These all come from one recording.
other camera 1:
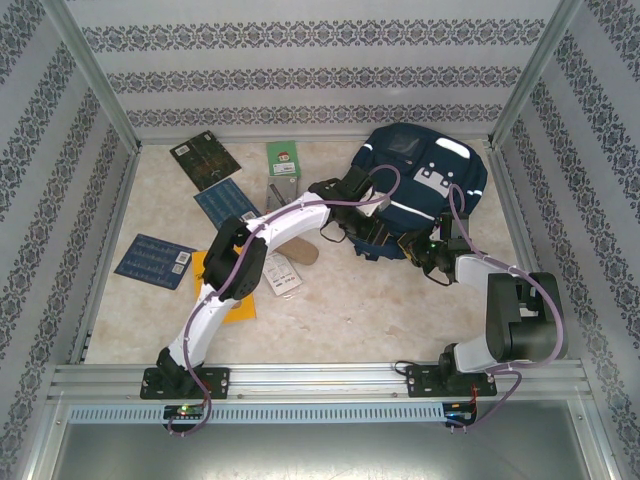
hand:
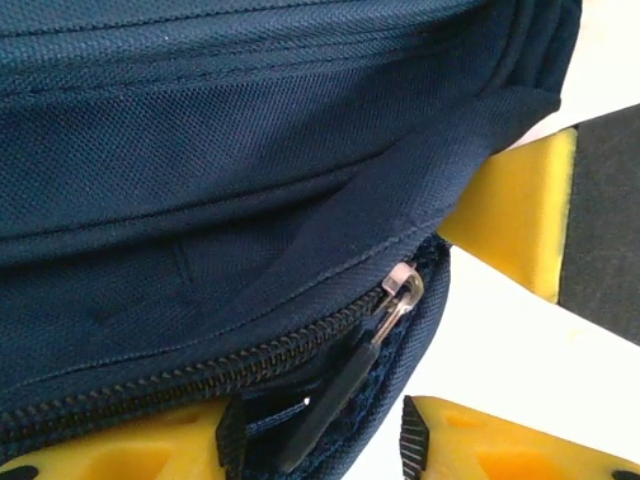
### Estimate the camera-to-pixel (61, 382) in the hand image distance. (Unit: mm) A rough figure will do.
72 mm

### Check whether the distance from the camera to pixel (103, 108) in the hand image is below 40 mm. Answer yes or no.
no

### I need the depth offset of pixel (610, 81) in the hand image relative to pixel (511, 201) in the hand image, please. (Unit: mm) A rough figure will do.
125 mm

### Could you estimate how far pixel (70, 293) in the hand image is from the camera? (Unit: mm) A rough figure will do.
92 mm

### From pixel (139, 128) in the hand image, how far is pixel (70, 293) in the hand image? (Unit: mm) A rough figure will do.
33 mm

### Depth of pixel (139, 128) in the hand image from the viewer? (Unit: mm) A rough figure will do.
87 mm

